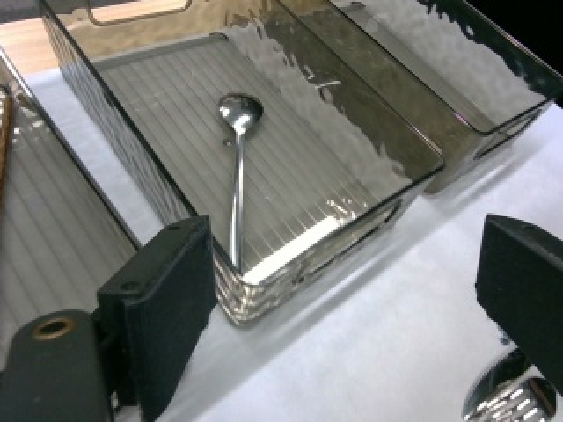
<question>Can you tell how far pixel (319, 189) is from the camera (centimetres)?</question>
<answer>29.8 centimetres</answer>
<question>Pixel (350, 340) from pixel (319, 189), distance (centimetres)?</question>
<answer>11.7 centimetres</answer>
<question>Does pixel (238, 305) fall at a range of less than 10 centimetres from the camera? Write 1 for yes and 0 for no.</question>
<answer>0</answer>
